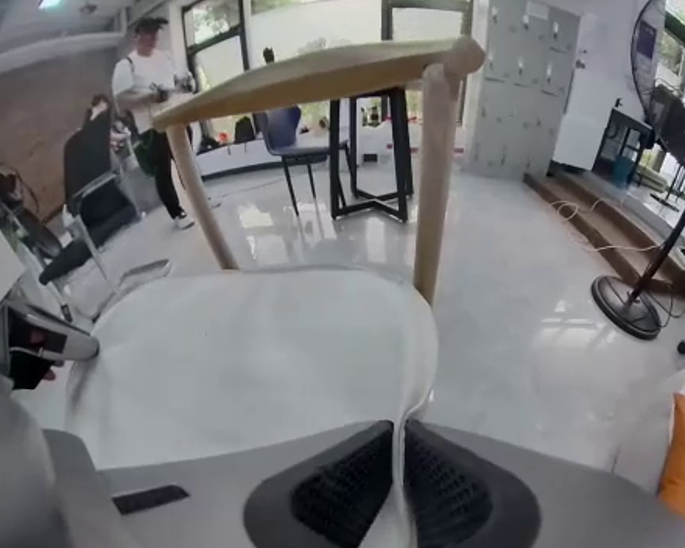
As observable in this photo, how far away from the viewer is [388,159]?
3.611 m

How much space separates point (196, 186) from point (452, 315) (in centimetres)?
117.5

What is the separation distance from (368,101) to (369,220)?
294.9 centimetres

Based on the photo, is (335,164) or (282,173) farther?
(282,173)

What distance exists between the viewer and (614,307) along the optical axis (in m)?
0.873

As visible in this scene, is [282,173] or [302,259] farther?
[282,173]

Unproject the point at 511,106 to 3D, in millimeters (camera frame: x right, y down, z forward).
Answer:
(2136, -2432, 2438)

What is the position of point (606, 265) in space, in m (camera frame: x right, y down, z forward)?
(2.185, -0.158, 1.250)

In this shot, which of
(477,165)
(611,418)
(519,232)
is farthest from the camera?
(477,165)

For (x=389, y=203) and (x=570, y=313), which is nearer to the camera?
(x=570, y=313)

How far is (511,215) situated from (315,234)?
1.920m

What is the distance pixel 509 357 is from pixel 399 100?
6.201 ft

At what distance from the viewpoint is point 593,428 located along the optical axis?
50.1 cm

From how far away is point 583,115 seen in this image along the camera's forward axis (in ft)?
6.749

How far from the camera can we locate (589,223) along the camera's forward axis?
1564 millimetres

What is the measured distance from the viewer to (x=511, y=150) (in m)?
2.789

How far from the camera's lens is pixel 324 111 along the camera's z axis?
3.911 m

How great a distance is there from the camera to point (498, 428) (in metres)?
0.658

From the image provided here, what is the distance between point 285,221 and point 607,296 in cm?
271.0

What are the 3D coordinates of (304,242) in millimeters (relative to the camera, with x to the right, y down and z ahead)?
(-308, -256, 1964)

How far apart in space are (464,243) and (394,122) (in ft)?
3.630

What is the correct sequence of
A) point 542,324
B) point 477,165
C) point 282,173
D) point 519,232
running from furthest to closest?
point 282,173 → point 477,165 → point 519,232 → point 542,324

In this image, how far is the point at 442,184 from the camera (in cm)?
27.4
